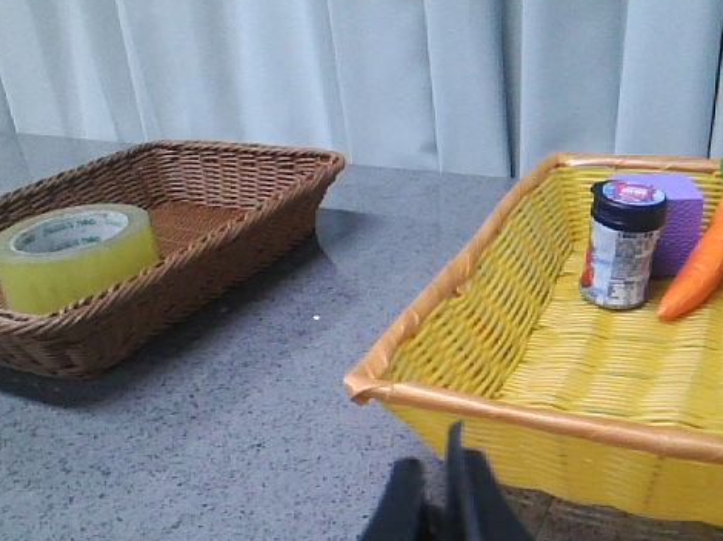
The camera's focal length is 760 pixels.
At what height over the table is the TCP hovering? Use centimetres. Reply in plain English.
The fingertips are 17.9 centimetres off the table.
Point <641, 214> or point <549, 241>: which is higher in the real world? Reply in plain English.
Of point <641, 214> and point <549, 241>, point <641, 214> is higher.
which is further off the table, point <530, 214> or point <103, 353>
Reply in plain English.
The one that's higher is point <530, 214>.
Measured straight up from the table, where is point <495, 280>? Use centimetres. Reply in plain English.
Relative to the table, the height of point <495, 280> is 4.3 centimetres.
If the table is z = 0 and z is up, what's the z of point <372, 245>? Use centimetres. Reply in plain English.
Point <372, 245> is 0.0 centimetres above the table.
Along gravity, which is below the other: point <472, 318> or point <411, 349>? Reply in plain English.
The one that's lower is point <472, 318>.
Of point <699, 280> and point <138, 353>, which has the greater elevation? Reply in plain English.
Of point <699, 280> and point <138, 353>, point <699, 280> is higher.
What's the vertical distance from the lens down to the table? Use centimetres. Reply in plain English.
The camera is 26.2 centimetres above the table.
